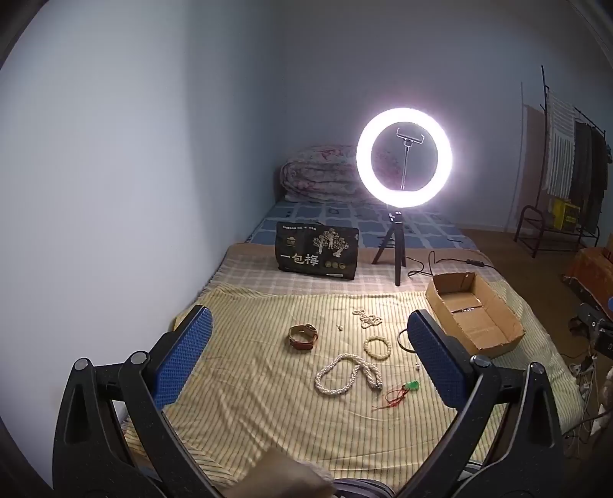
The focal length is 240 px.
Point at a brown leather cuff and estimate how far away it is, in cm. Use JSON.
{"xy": [304, 336], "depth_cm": 46.7}
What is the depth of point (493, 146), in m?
1.481
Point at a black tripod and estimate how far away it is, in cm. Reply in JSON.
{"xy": [399, 243], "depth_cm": 62.7}
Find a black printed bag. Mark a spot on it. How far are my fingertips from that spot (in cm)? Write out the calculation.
Where the fingertips would meet: pixel (306, 303), depth ~ 13.1 cm
Black printed bag: pixel (317, 253), depth ~ 65.5 cm
Ahead = object depth - fingertip depth = 65.5 - 13.1 = 52.4 cm
Right of the fingertips ~ 2.9 cm
Down from the fingertips ~ -0.2 cm
Distance = sqrt(ahead**2 + right**2 + down**2) = sqrt(52.4**2 + 2.9**2 + (-0.2)**2) = 52.5 cm
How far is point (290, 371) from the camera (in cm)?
38.7
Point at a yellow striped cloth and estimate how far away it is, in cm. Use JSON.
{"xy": [249, 414], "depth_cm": 30.2}
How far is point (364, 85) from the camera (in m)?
1.449
